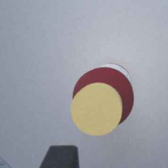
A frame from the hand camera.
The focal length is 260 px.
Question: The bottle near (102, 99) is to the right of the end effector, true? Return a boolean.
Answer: False

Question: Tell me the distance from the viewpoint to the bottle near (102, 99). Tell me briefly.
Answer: From the viewpoint of this photo, the bottle near (102, 99) is 6.0 in away.

